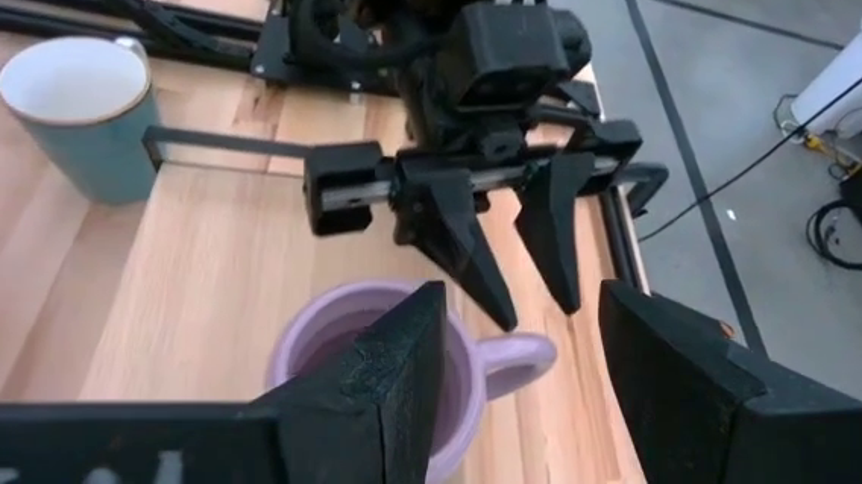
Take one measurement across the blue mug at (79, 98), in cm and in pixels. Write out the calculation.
True size ~ 12.5 cm
Opposite edges: (79, 37), (79, 190)
Apparent size = 190 - 37 = 153 px
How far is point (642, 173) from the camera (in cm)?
62.2
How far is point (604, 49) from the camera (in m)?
2.383
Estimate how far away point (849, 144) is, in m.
2.477
